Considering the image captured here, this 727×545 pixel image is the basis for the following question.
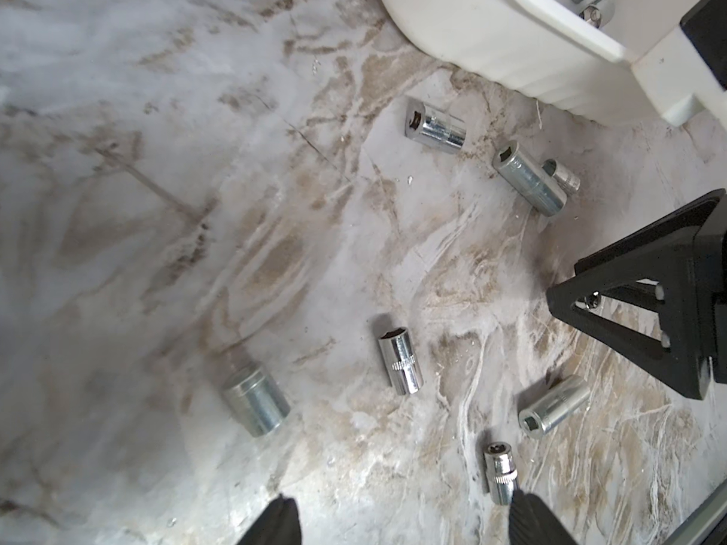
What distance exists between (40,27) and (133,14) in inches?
0.97

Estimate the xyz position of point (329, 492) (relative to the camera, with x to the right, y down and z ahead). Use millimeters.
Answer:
(-13, 83, 162)

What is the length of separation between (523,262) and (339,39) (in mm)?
143

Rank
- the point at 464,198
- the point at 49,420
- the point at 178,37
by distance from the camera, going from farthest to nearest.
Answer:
the point at 464,198, the point at 178,37, the point at 49,420

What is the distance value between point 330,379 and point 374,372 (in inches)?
0.80

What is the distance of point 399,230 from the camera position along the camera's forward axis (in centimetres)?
18.5

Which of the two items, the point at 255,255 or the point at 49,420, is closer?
the point at 49,420

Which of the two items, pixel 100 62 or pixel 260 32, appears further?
pixel 260 32

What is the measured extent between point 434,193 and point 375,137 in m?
0.04

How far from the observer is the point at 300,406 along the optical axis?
6.24 inches

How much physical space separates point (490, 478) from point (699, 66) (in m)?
0.19

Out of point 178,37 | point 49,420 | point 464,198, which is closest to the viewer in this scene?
point 49,420

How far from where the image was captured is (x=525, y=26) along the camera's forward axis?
6.00 inches

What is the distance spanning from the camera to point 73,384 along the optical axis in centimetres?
12.7

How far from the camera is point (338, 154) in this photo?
0.17 metres

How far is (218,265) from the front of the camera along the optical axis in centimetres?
14.7

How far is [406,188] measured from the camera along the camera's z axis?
188 millimetres

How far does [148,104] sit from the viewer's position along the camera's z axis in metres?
0.14

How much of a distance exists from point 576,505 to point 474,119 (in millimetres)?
231

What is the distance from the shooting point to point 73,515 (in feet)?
0.41

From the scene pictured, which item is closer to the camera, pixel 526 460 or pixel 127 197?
pixel 127 197

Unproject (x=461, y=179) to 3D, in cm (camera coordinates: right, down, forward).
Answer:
(5.1, -4.4, 20.5)

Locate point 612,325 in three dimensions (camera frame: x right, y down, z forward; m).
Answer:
(0.126, 0.025, 0.190)
